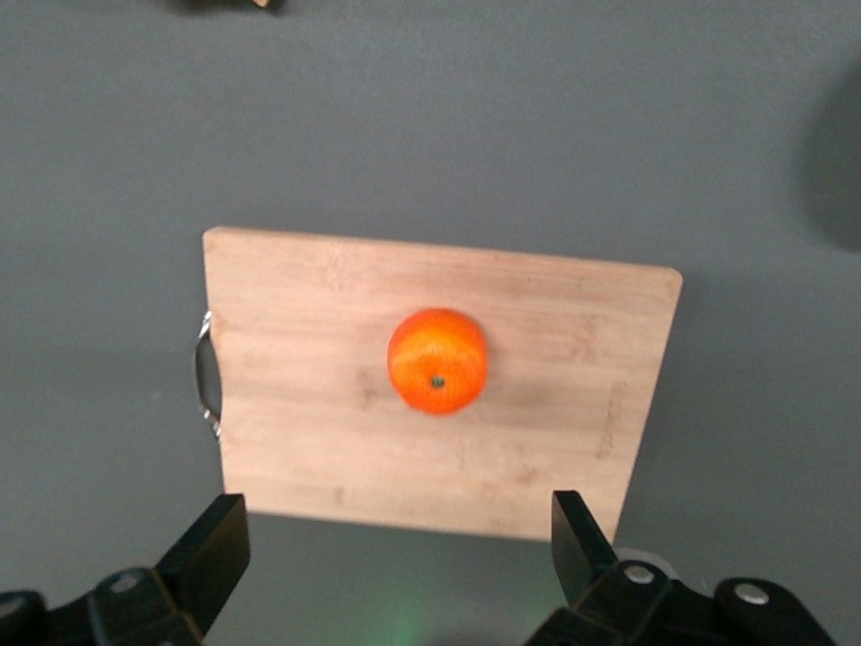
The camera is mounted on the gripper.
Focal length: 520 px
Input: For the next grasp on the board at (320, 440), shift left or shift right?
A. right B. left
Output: B
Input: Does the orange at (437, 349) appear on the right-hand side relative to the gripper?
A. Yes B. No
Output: A
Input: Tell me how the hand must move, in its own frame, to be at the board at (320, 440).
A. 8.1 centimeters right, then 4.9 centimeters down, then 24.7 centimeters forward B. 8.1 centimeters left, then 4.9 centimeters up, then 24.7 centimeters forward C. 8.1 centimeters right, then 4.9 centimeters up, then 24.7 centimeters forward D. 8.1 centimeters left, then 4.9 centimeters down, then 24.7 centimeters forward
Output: D
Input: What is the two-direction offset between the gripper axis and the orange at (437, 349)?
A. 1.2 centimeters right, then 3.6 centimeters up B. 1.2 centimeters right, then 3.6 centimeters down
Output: A
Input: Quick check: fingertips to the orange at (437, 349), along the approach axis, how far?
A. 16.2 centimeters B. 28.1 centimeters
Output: A
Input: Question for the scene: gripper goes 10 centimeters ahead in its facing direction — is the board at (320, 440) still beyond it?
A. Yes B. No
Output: A
